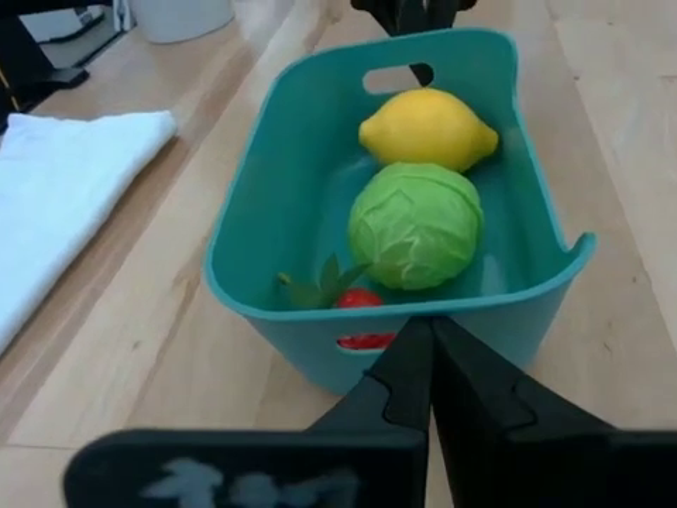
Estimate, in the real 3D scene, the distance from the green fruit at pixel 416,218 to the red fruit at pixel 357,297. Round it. 4 centimeters
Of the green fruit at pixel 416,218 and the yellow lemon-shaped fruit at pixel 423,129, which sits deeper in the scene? The yellow lemon-shaped fruit
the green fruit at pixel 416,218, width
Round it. 5 centimeters
